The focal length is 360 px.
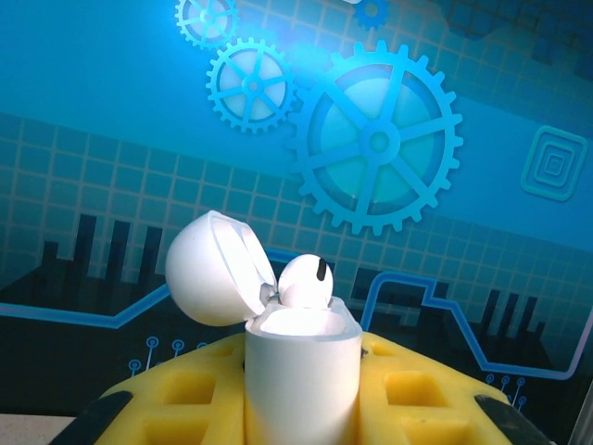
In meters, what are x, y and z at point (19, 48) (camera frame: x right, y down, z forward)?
(-0.335, -0.210, 0.433)

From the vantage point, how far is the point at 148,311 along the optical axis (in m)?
0.52

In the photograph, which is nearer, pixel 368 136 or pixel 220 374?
pixel 220 374

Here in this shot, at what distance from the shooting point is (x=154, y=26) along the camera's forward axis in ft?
1.51

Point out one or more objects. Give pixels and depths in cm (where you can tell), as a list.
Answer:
- rounded lid (215, 271)
- white plastic charging case (301, 357): 5.6 cm

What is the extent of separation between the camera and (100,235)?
0.49 meters

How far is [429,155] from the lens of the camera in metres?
0.57

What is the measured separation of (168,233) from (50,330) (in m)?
0.21

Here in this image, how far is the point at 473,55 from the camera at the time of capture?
21.94 inches

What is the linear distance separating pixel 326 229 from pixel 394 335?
0.23 m

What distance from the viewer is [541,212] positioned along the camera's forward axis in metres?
0.64

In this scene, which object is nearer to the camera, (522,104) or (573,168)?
(522,104)

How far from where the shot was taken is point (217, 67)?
484 mm

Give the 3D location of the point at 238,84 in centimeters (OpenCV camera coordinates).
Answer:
(-8.0, -18.8, 49.4)

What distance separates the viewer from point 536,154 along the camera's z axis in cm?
61.3

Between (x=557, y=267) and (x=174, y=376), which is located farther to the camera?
(x=557, y=267)

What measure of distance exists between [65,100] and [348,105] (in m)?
0.38

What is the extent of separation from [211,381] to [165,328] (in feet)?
1.68
